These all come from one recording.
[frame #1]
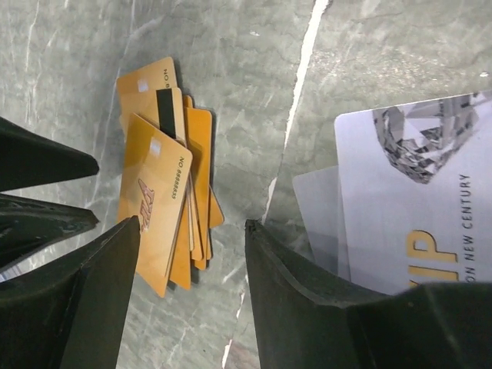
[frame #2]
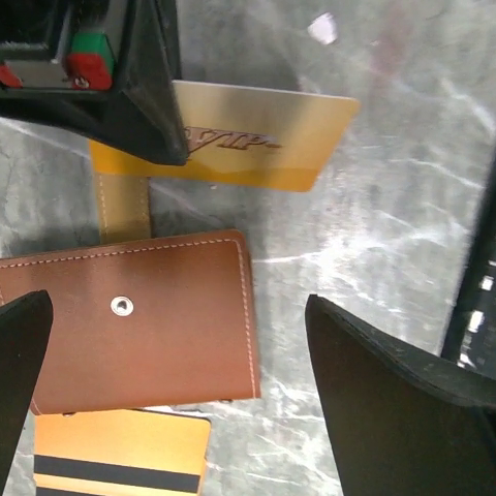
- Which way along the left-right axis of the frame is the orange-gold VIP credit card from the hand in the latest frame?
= left
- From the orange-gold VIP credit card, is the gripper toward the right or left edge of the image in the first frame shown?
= right
